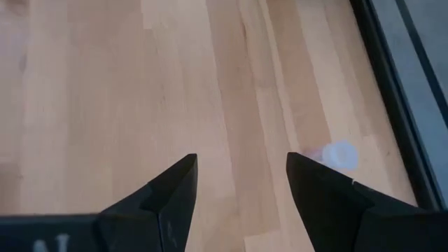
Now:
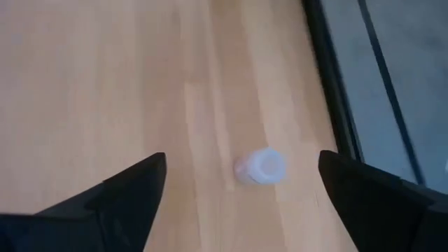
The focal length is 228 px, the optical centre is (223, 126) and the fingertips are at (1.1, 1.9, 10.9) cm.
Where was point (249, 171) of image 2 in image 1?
[324, 161]
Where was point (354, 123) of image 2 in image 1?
[414, 120]
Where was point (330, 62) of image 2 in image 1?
[385, 62]
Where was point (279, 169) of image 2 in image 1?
[349, 158]
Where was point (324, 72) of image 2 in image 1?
[379, 70]
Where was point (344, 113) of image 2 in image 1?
[402, 110]
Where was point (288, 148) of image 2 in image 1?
[350, 141]
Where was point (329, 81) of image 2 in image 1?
[385, 79]
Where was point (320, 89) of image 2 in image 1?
[374, 85]
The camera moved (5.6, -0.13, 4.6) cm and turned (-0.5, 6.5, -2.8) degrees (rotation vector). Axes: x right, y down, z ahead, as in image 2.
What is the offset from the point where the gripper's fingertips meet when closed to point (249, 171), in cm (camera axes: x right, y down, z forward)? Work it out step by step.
In image 1: (324, 161)
Lens distortion: small
Without the rotation = (324, 161) rotated by (0.5, -6.5, 2.8) degrees = (293, 162)
Parallax in x = 293 - 249 = 44 px
Pixels from centre = 293 - 223 = 70 px
Depth = (focal length * move right - pixels from centre * move ahead) / parallax = (228 * 5.6 - 70 * 4.6) / 44 = (1276.8 - 322) / 44 = 954.8 / 44 = 21.7 cm
Right of the camera = (x - centre x) * depth / focal length = (249 - 223) * 21.7 / 228 = 2.5 cm
Down from the camera = (y - centre y) * depth / focal length = (171 - 126) * 21.7 / 228 = 4.3 cm
From the fingertips = (right, down, depth) - fingertips = (2.5, 4.3, 21.7) - (1.1, 1.9, 10.9) = (1.4, 2.4, 10.8) cm
Between the fingers? no
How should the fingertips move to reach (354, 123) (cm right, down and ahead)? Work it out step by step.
In image 1: (414, 120)
Lens distortion: small
Without the rotation = (414, 120) rotated by (0.5, -6.5, 2.8) degrees = (374, 127)
Parallax in x = 374 - 354 = 20 px
Pixels from centre = 374 - 223 = 151 px
Depth = (focal length * move right - pixels from centre * move ahead) / parallax = (228 * 5.6 - 151 * 4.6) / 20 = (1276.8 - 694.6) / 20 = 582.2 / 20 = 29.1 cm
Right of the camera = (x - centre x) * depth / focal length = (354 - 223) * 29.1 / 228 = 16.7 cm
Down from the camera = (y - centre y) * depth / focal length = (123 - 126) * 29.1 / 228 = -0.4 cm
From the fingertips = (right, down, depth) - fingertips = (16.7, -0.4, 29.1) - (1.1, 1.9, 10.9) = (15.6, -2.3, 18.2) cm
Between the fingers? no
